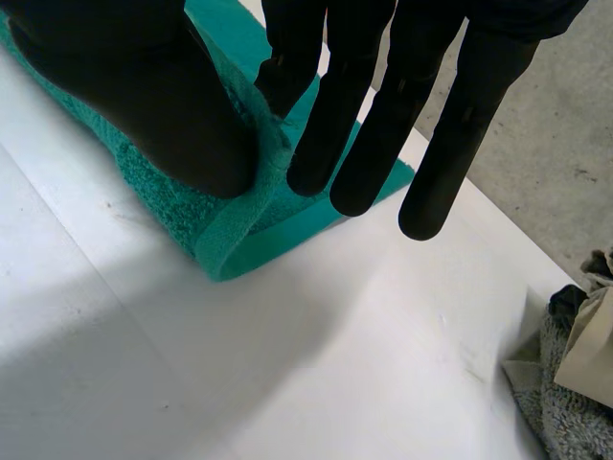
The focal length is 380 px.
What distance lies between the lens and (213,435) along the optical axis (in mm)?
131

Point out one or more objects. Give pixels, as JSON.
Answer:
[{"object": "towel", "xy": [279, 206]}]

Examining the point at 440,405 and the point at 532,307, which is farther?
the point at 532,307

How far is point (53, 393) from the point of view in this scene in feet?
0.38

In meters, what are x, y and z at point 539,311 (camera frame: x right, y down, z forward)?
(0.223, 0.080, 0.353)

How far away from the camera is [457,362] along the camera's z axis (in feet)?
0.76

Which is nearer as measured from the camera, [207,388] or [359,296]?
[207,388]

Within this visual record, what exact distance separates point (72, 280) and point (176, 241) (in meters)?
0.04

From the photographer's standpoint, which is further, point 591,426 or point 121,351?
point 591,426

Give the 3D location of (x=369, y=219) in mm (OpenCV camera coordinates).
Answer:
(49, -5, 283)

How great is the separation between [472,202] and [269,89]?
407 mm

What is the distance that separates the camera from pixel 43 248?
0.456ft

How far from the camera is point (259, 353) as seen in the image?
160 millimetres

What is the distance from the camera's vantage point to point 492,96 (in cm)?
11.1

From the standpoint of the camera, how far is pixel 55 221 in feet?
0.48

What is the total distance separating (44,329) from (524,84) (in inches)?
22.49

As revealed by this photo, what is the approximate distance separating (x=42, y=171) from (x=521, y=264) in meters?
0.44

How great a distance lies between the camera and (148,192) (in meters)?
0.16
